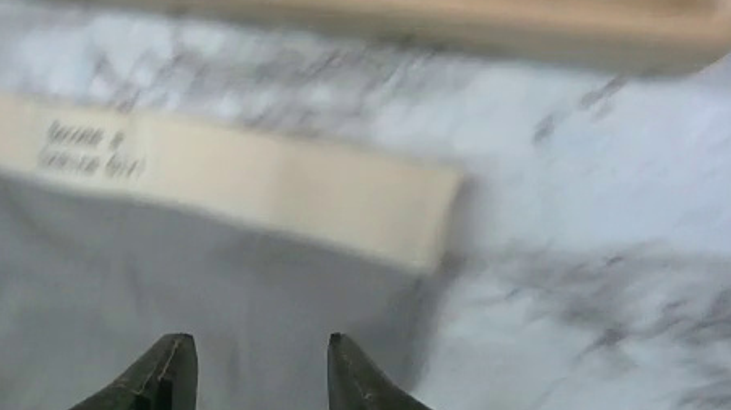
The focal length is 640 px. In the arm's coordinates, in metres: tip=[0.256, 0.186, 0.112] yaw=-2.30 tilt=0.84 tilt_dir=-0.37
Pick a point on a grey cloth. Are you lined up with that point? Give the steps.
Grey cloth: pixel (10, 294)
Going straight down, the gripper lands at: (370, 290)
Gap right in the image ≈ -0.180 m
Gap up in the image ≈ -0.008 m
Image right, in the arm's axes = (cos(yaw), sin(yaw)) = (cos(-2.30), sin(-2.30)) = (-0.666, -0.746)
Image up, in the arm's axes = (-sin(yaw), cos(yaw)) = (0.746, -0.666)
Move = gap right × image right + gap up × image up = -0.180 × (-0.666, -0.746) + (-0.008) × (0.746, -0.666) = (0.114, 0.140) m
Target = tip + move = (0.256, 0.186) + (0.114, 0.140) = (0.370, 0.326) m
Distance to move = √(0.114² + 0.140²) = 0.181 m
Lined up (within 0.02 m)? 0.181 ≥ 0.02, so no
